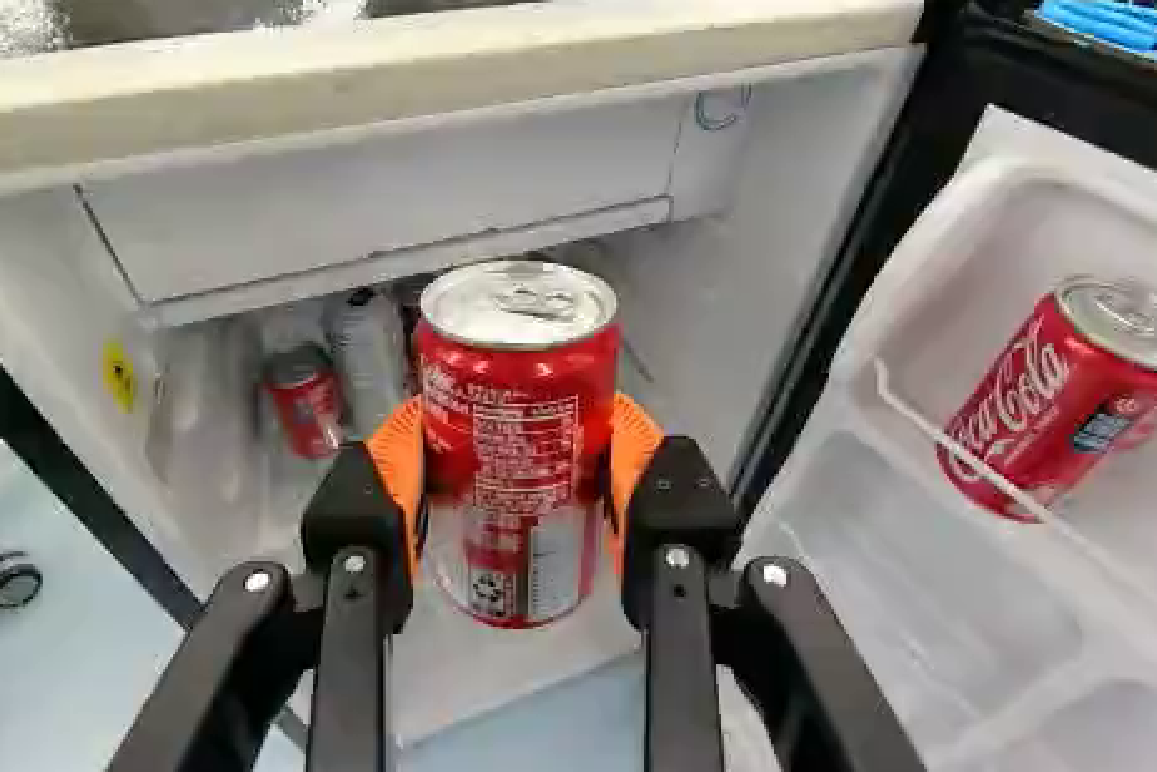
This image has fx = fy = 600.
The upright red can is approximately 5 cm in width.
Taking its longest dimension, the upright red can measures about 11 cm.
